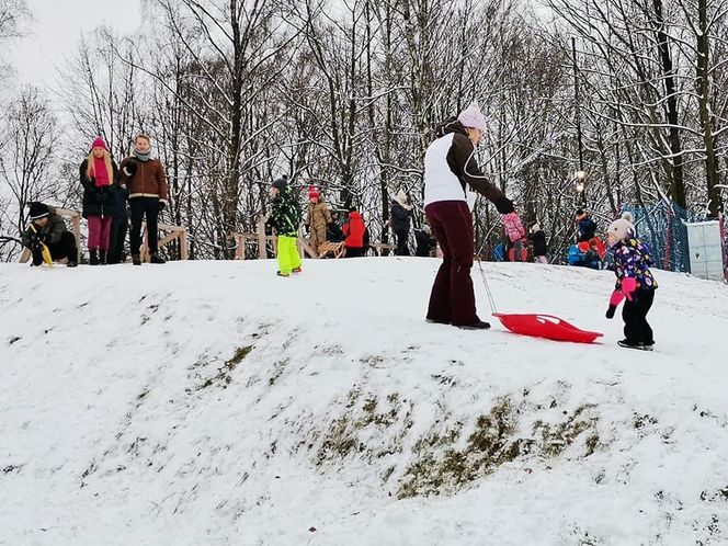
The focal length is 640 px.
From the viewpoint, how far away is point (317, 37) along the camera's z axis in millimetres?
20703

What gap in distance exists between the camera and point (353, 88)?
21.5 m

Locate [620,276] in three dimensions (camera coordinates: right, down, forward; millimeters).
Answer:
(2192, 33, 5449)

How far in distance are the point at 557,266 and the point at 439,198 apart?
8363 mm

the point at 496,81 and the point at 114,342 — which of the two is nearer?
the point at 114,342

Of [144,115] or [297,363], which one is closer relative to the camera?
[297,363]

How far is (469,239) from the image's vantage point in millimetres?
5578

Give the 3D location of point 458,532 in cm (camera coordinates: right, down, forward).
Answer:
(47, 128, 314)

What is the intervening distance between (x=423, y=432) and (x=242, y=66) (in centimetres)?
1573

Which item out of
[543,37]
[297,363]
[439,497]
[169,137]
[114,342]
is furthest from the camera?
[169,137]

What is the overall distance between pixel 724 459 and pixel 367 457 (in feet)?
6.47

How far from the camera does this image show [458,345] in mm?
4859

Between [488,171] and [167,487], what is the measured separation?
19.0m

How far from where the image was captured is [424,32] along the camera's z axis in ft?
59.3

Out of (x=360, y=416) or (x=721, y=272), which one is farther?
(x=721, y=272)

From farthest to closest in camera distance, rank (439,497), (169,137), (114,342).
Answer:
1. (169,137)
2. (114,342)
3. (439,497)

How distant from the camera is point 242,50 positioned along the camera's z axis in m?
17.6

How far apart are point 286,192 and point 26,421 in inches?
187

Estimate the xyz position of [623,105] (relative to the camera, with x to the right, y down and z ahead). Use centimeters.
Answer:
(763, -492, 1872)

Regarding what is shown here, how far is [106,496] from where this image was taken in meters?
4.36

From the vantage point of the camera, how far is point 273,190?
354 inches

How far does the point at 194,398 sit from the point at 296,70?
2016cm

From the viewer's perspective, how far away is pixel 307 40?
20.9 metres
